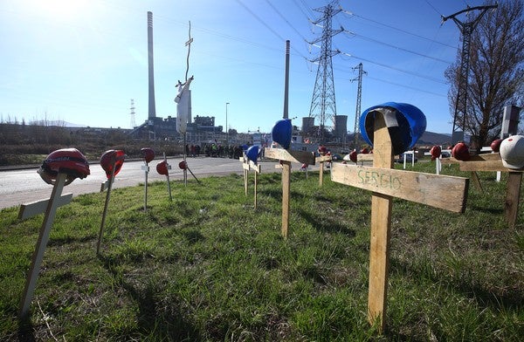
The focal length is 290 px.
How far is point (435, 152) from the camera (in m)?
6.641
